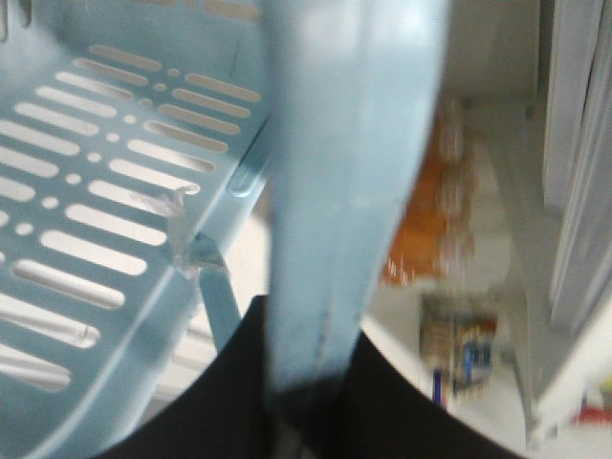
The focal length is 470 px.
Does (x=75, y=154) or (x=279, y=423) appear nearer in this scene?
(x=279, y=423)

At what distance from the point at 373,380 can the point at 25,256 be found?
0.218 metres

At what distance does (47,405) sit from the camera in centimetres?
18.8

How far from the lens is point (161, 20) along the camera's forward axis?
1.089 feet

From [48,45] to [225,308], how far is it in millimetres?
251

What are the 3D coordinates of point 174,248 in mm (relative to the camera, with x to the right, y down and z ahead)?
(-62, 19, 246)

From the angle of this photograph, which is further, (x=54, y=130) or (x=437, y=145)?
(x=437, y=145)

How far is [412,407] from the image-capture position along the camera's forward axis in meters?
0.070

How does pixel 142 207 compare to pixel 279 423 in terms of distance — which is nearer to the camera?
pixel 279 423

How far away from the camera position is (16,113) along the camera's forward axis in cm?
29.4

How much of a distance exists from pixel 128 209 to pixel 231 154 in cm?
7.1

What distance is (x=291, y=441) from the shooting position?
84 millimetres

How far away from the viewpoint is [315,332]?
9.5 cm

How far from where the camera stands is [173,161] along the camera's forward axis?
28.7 centimetres

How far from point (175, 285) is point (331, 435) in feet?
0.595

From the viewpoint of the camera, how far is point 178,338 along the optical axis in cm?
21.8

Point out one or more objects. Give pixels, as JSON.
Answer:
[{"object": "hoop handle", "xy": [344, 191]}]

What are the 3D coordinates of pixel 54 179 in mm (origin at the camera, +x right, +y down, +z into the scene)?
(-134, -18, 269)
